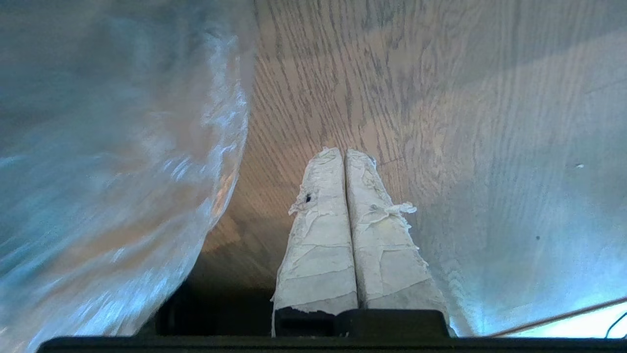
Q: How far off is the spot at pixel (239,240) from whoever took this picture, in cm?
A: about 52.4 cm
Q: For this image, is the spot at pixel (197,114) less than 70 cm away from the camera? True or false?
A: true
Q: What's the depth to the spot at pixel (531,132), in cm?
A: about 46.8 cm
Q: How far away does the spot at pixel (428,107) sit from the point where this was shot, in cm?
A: about 42.3 cm
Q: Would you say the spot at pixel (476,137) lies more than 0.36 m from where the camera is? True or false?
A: true
